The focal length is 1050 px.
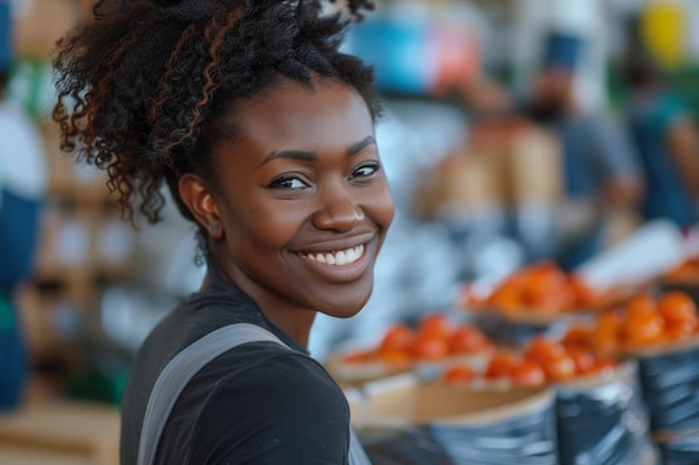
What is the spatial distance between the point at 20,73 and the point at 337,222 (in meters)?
4.37

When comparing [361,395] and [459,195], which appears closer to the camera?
[361,395]

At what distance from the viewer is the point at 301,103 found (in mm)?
1391

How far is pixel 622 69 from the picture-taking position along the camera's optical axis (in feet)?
33.8

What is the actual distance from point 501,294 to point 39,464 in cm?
147

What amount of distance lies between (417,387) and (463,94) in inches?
219

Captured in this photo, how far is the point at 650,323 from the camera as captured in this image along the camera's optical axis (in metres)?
2.54

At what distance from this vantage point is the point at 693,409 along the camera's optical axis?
96.0 inches

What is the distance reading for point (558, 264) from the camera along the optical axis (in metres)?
6.07

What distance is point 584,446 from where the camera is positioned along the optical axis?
2022 mm

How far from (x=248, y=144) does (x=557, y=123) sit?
539cm

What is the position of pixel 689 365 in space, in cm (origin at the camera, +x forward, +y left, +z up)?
(246, -79, -31)

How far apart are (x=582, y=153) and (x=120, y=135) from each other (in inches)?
201

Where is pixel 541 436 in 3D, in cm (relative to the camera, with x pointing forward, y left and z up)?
(190, -35, -37)

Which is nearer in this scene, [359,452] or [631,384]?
[359,452]

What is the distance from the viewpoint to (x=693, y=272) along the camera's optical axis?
3.13 m

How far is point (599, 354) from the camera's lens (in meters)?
2.54

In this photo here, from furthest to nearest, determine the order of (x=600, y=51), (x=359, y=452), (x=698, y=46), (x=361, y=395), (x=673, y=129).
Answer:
(x=698, y=46) → (x=600, y=51) → (x=673, y=129) → (x=361, y=395) → (x=359, y=452)

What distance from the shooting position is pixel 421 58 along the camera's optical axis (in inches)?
298

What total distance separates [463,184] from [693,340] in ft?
12.9

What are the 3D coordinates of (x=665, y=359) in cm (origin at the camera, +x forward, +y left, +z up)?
(243, -73, -29)

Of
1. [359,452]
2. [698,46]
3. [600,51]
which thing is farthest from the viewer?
[698,46]

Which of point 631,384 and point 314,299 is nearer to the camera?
point 314,299
